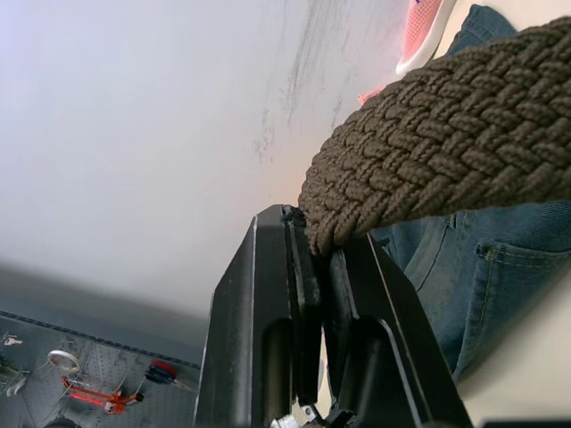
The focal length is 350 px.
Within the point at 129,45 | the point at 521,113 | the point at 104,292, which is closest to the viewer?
the point at 521,113

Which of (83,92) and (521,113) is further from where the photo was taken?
(83,92)

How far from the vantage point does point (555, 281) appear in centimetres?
21.5

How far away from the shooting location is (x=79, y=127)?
0.648 metres

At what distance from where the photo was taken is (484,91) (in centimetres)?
6.3

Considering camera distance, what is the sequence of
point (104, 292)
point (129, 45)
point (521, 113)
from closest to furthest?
point (521, 113) < point (129, 45) < point (104, 292)

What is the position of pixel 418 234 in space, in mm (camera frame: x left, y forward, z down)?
(-157, 405, 28)

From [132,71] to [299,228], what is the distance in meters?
0.620

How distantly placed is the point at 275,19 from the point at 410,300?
1.870ft

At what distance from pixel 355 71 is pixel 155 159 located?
1.337ft

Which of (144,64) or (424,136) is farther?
(144,64)

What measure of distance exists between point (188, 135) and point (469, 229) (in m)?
0.512

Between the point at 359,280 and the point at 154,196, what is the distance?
732mm

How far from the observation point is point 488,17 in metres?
0.364

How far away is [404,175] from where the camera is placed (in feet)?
0.209

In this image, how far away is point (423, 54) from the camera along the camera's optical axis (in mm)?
539

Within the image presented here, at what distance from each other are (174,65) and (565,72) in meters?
0.605

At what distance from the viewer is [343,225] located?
66 millimetres

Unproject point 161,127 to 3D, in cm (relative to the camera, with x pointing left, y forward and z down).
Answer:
(22.6, 63.9, -15.2)

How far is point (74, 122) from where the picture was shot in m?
0.643

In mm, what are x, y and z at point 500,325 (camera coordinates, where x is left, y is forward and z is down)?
(-151, 241, 81)

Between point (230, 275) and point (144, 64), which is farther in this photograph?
point (144, 64)

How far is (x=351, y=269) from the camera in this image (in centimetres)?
6.2
